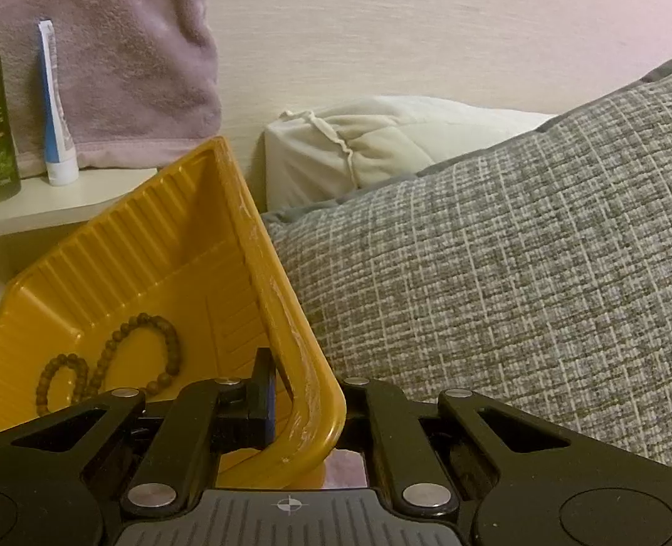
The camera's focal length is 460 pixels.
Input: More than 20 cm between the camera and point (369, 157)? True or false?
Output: true
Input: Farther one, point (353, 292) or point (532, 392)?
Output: point (353, 292)
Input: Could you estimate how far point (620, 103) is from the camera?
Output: 25.6 cm
